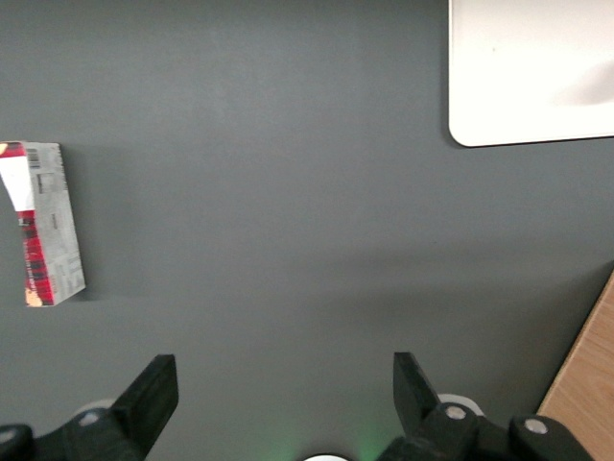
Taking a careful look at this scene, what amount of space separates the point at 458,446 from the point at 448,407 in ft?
0.052

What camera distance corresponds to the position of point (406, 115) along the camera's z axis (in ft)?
1.818

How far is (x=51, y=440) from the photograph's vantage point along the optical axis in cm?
10.3

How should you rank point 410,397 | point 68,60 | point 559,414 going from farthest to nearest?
point 559,414, point 68,60, point 410,397

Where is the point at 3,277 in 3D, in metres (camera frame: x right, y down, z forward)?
(-0.510, 0.069, 0.617)

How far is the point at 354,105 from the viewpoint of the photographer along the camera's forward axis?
0.552 m

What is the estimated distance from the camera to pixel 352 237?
0.597 metres

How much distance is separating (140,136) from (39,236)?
0.666ft

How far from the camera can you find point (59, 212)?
1.864 ft

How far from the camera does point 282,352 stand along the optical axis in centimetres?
64.4

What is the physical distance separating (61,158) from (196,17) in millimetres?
297

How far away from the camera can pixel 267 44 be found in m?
0.534

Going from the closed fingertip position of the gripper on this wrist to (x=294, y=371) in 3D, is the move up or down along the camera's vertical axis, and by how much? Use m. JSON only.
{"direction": "down", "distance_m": 0.186}

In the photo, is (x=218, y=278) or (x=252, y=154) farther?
(x=218, y=278)

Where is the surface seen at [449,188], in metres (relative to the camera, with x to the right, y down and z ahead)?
(0.218, -0.073, 0.578)

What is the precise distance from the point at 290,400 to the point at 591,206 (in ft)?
1.953

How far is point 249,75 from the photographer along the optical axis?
54.3cm

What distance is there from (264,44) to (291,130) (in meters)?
0.125

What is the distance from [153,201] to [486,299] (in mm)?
567

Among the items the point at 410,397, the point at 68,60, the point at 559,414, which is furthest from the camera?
the point at 559,414

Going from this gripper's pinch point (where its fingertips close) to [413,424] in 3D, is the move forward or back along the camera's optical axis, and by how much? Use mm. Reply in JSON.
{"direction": "back", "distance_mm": 45}

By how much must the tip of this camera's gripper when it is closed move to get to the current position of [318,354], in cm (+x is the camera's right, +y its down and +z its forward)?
(2.8, 15.4, 48.1)

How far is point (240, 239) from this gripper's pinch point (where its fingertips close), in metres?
0.449

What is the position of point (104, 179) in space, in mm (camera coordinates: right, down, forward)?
(-322, -88, 579)

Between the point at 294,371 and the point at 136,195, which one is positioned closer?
the point at 136,195

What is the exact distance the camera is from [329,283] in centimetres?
61.5
